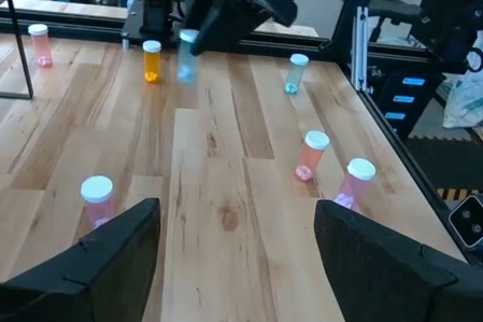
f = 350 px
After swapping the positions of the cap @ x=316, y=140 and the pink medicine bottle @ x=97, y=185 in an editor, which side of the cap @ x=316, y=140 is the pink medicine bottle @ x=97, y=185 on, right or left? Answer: Right
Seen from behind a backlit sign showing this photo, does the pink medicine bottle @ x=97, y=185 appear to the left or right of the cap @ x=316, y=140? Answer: Right
